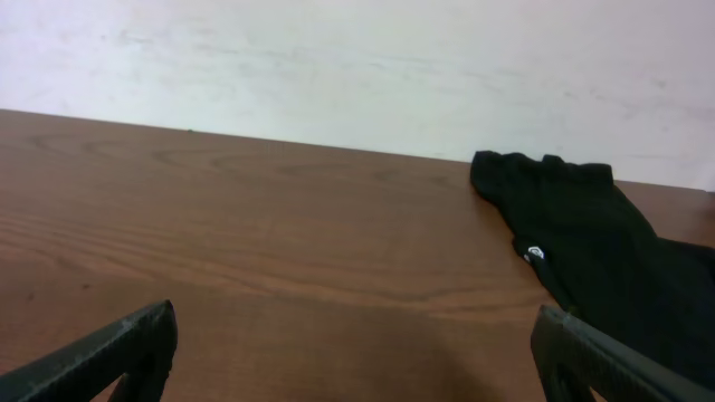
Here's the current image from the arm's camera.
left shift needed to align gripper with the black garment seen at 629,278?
no

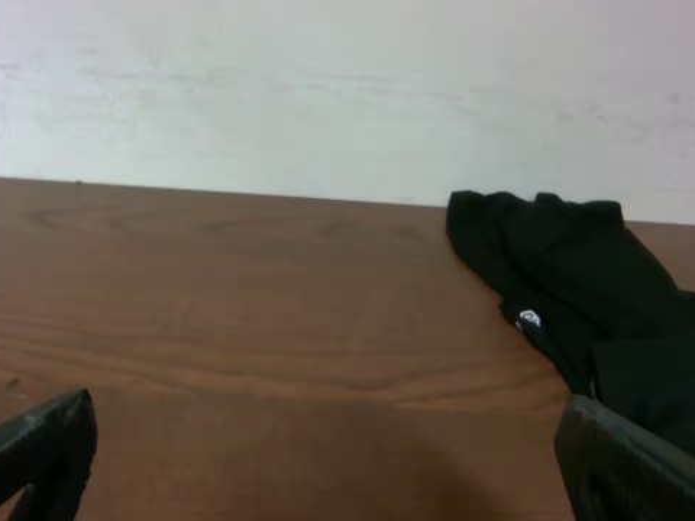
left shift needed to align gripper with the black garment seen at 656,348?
no

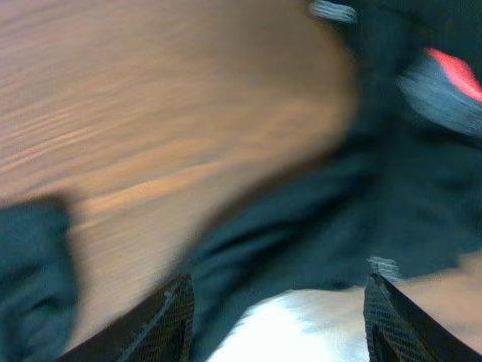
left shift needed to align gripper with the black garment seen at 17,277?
yes

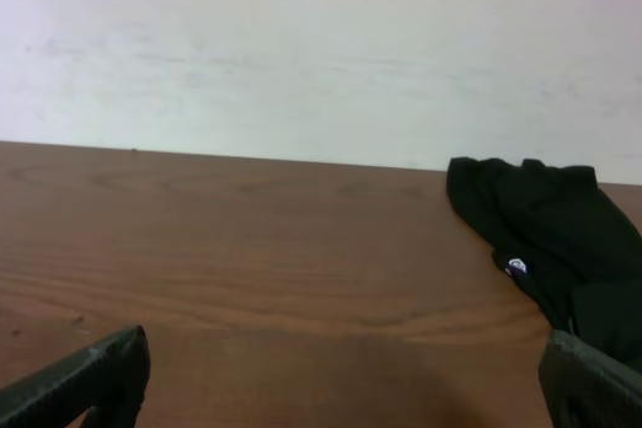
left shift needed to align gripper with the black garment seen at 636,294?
no

